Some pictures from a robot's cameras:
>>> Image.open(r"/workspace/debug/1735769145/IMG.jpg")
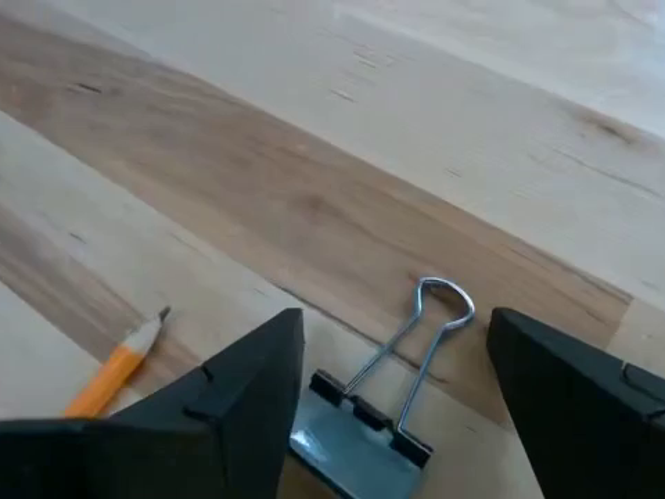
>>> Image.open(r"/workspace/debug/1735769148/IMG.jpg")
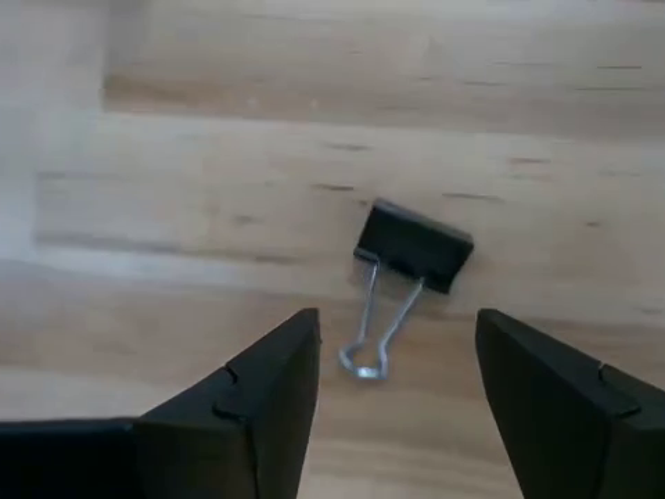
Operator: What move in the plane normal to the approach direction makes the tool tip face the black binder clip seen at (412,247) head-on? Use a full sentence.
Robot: For the TCP to aim directly at the black binder clip seen at (412,247), the required in-plane correction is 6 mm right and 6 mm up.
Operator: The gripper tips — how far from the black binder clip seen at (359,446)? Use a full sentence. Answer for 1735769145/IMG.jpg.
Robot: The Euclidean distance from the gripper fingertips to the black binder clip seen at (359,446) is 30 mm.
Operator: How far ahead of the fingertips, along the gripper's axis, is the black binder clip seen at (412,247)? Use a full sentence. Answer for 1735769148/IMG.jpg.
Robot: The forward distance from the fingertips along the gripper's pointing direction to the black binder clip seen at (412,247) is 38 mm.
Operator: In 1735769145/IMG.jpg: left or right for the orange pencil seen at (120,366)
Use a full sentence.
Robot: To grasp the orange pencil seen at (120,366), the jaws have to slide left.
